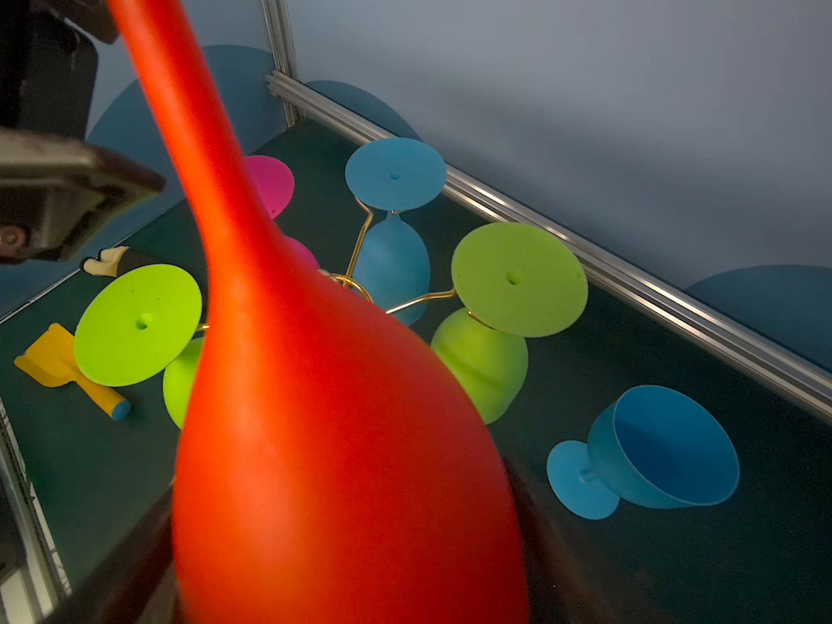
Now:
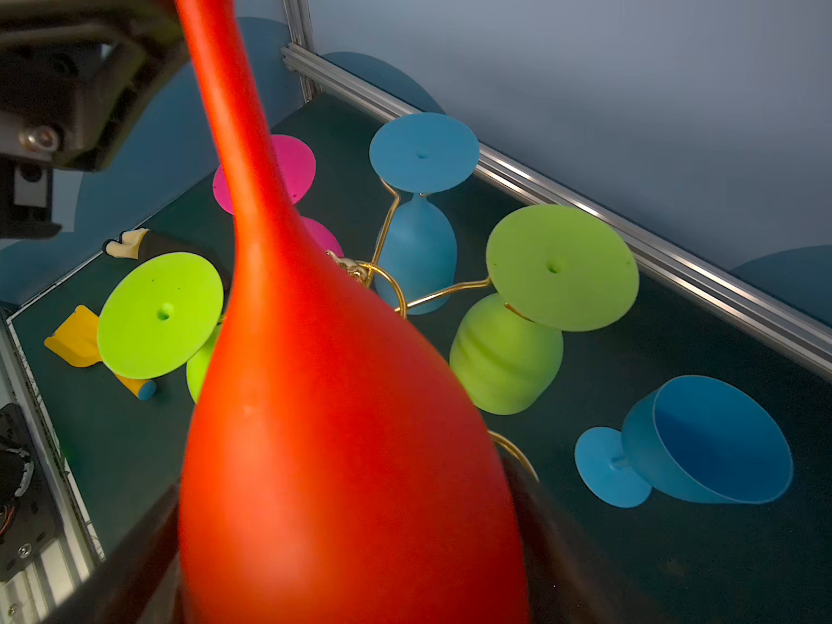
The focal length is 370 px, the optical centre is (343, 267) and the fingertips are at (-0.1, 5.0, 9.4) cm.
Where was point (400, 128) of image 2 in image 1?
[374, 151]
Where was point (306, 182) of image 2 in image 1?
[284, 199]
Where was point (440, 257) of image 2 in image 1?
[411, 270]
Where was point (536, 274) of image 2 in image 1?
[496, 285]
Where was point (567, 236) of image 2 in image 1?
[524, 250]
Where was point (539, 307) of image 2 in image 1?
[499, 316]
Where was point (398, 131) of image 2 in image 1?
[372, 154]
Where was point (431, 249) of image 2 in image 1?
[403, 263]
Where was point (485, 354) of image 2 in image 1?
[456, 364]
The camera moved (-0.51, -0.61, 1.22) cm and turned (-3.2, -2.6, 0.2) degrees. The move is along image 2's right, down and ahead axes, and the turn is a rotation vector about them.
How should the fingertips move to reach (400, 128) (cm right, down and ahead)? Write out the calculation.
Same point in image 1: (374, 151)
Lens distortion: small
With the camera's turn undone = (374, 151) rotated by (3.2, 2.6, -0.2) degrees = (391, 127)
Shift in x = 391 - 400 = -9 px, too small to triangulate
Estimated depth: about 28.0 cm
Right of the camera: about 4.3 cm
Down from the camera: about -9.8 cm
Offset = (right, down, depth) - fingertips = (4.3, -9.8, 28.0) - (-0.1, 5.0, 9.4) = (4.4, -14.8, 18.6) cm
Between the fingers? no
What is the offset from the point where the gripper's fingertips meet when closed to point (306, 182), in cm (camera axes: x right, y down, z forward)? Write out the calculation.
Same point in image 1: (284, 199)
Lens distortion: small
With the camera's turn undone = (284, 199) rotated by (3.2, 2.6, -0.2) degrees = (300, 178)
Shift in x = 300 - 306 = -6 px, too small to triangulate
Estimated depth: about 26.1 cm
Right of the camera: about -2.7 cm
Down from the camera: about -5.6 cm
Offset = (right, down, depth) - fingertips = (-2.7, -5.6, 26.1) - (-0.1, 5.0, 9.4) = (-2.6, -10.6, 16.7) cm
Between the fingers? no
